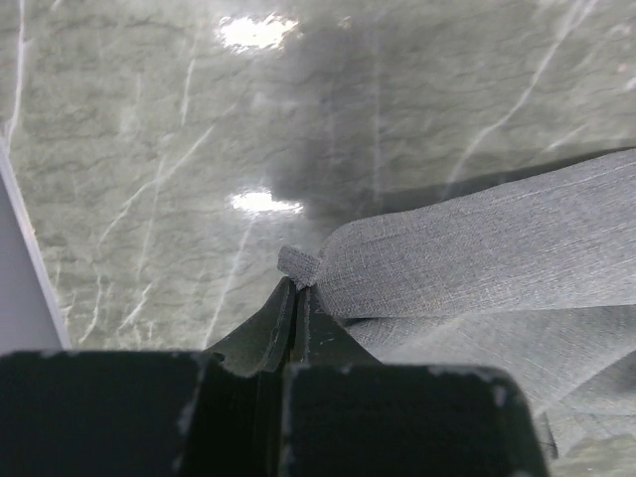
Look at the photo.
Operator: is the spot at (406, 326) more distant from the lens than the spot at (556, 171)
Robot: No.
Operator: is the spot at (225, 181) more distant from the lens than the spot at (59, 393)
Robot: Yes.
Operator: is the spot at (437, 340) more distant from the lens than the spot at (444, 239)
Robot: Yes.
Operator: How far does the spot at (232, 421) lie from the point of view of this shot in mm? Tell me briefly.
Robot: 49 millimeters, roughly.
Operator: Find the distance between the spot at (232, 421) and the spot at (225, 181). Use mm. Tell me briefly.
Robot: That's roughly 169 millimeters.
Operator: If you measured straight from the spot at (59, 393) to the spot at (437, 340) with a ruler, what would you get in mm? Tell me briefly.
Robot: The distance is about 216 millimeters.
